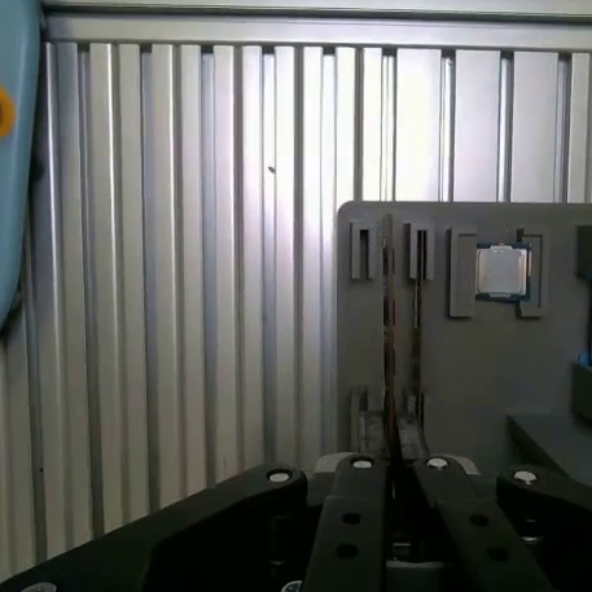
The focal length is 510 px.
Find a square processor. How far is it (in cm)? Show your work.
Position in the image: (503, 264)
Opposite edges: (503, 244), (503, 299)
Size in pixels = 299 - 244 = 55 px
Physical size ~ 3.6 cm
Distance = focal length * physical size / size in pixels = 510 * 3.6 / 55 = 33.4 cm
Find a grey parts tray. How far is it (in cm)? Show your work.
Position in the image: (498, 359)
Opposite edges: (487, 470), (489, 204)
Size in pixels = sqrt((489 - 487)**2 + (470 - 204)**2) = 266 px
Physical size ~ 17.9 cm
Distance = focal length * physical size / size in pixels = 510 * 17.9 / 266 = 34.3 cm
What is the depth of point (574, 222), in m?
0.34
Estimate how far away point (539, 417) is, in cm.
34.0
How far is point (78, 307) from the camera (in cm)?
34.0
